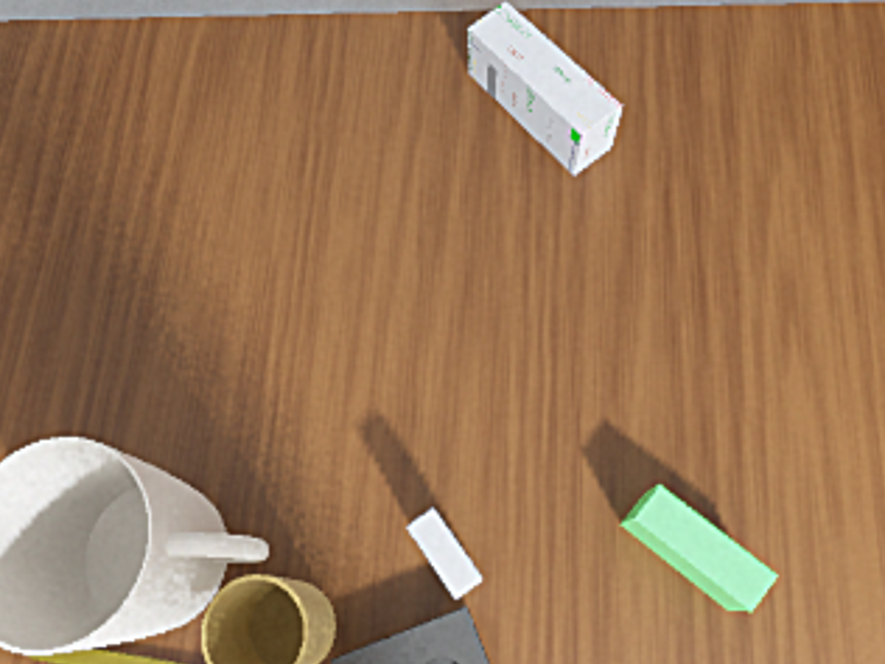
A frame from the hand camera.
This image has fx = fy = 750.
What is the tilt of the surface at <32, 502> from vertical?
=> 1 deg
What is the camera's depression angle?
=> 70 deg
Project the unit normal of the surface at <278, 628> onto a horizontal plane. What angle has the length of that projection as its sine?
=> 0 deg
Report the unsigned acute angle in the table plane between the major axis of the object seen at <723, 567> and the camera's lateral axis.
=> 40 deg
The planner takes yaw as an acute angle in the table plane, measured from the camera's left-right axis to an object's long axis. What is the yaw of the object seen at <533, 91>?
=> 52 deg
